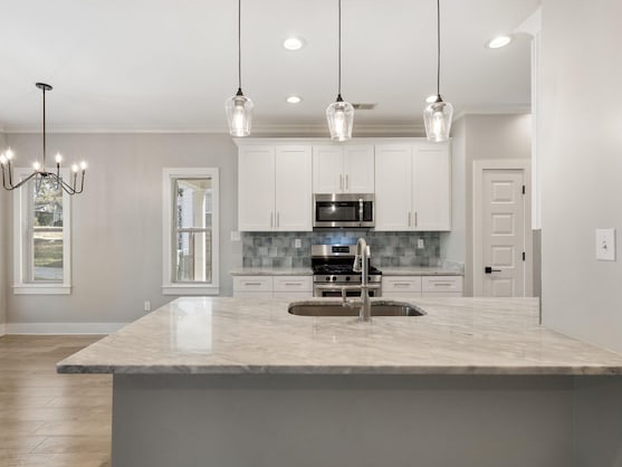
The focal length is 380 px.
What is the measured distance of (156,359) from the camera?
124cm

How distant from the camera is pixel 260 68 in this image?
3166mm

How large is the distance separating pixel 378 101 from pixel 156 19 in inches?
89.7

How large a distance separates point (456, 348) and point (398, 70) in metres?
2.60

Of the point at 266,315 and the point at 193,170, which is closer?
the point at 266,315

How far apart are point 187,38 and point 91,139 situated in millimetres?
2848

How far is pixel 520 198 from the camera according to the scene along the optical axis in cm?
425

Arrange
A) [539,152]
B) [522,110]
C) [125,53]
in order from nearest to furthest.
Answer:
[539,152]
[125,53]
[522,110]

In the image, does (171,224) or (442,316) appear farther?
(171,224)

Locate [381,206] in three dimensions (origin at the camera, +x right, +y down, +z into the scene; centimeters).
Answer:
(81, -32, 451)

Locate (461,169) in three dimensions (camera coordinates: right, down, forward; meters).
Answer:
(1.65, -0.71, 4.29)

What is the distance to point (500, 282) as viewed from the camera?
4.21 metres

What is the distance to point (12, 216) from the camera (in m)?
4.73

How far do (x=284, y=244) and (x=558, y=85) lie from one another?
3.57m

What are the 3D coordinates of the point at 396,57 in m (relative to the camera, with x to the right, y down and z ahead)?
(0.67, -1.38, 3.03)

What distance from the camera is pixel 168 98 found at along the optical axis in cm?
384

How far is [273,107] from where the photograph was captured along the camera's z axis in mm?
4128

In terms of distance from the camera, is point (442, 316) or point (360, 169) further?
point (360, 169)

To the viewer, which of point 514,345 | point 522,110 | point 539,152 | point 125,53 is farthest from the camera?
point 522,110

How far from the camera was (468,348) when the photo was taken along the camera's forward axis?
1.38 m

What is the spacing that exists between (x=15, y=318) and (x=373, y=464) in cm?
517

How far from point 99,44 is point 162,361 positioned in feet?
8.33

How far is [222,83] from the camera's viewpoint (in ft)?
11.3
